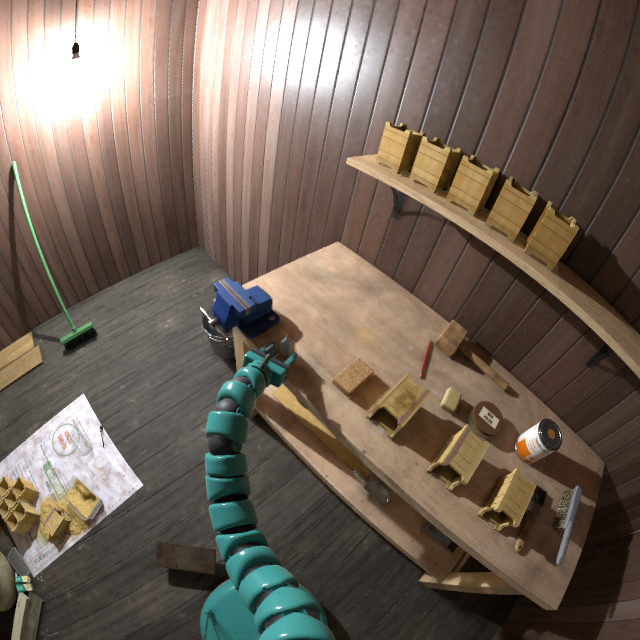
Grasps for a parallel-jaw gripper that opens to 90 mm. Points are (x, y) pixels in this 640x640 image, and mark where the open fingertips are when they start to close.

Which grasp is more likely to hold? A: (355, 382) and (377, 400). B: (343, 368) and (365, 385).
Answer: B

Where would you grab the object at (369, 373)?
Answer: [[342, 368], [363, 388]]

